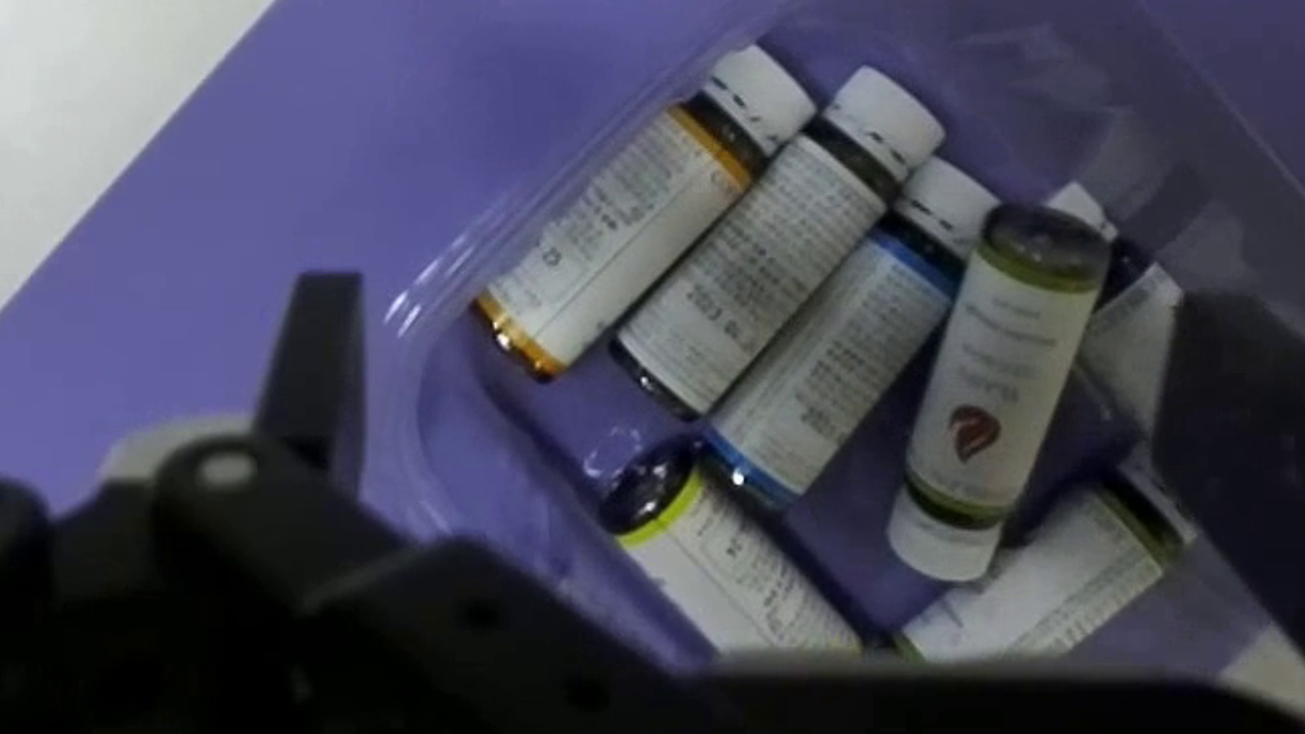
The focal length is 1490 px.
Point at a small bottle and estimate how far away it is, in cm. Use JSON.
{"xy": [714, 315], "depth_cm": 29.4}
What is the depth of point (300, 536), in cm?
10.7
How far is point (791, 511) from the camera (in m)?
0.32
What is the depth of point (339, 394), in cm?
13.1
